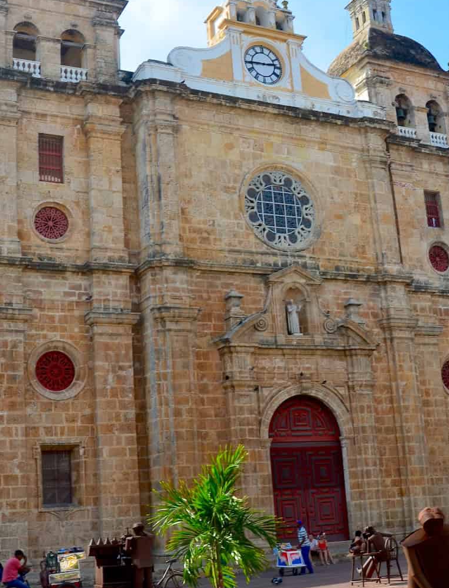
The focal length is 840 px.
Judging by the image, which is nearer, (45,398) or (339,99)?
(45,398)

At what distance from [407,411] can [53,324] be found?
1170cm

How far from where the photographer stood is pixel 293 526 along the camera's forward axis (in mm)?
25082

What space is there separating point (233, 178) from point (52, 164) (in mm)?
5683

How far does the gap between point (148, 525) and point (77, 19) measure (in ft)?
52.7

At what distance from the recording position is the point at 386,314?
92.1 feet

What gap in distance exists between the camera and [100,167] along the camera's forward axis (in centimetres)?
2567

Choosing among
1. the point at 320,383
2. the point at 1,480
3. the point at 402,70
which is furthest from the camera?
the point at 402,70

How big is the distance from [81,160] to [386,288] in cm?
1091

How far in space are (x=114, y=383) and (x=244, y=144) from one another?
9.22 m

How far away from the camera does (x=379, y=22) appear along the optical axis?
3481 centimetres

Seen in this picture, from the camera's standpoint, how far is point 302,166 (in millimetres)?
28718

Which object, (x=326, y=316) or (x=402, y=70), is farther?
(x=402, y=70)

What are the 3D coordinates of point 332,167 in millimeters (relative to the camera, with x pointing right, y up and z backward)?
(3758, 4412, -29226)

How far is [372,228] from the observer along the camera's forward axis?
29.3 metres

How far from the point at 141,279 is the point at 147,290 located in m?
0.66

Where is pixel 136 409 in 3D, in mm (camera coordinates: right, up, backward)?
(-2546, -3335, -24289)

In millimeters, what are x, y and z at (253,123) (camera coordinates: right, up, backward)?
(978, 5679, -28013)

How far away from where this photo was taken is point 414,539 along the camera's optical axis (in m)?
6.81

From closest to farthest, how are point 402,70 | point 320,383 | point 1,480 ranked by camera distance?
point 1,480 < point 320,383 < point 402,70

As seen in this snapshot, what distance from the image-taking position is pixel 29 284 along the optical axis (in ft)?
78.6

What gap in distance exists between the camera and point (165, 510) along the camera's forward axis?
33.5 feet

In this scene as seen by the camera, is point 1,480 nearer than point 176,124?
Yes
